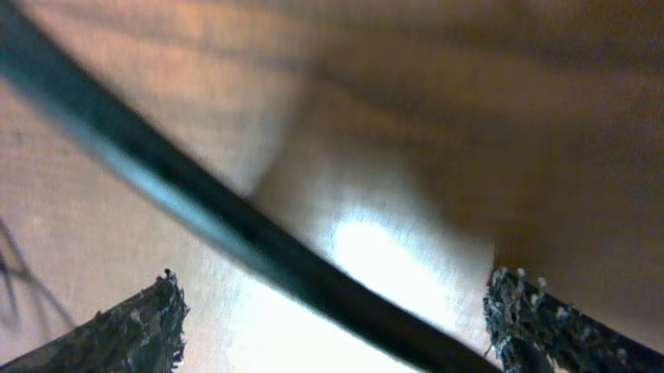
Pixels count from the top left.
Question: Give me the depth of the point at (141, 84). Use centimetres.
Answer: 10.8 centimetres

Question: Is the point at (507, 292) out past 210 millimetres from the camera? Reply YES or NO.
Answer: NO

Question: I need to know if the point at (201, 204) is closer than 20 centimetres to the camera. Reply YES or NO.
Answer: YES

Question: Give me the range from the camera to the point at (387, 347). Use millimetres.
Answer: 111 millimetres

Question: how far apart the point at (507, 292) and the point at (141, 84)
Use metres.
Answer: 0.126 metres

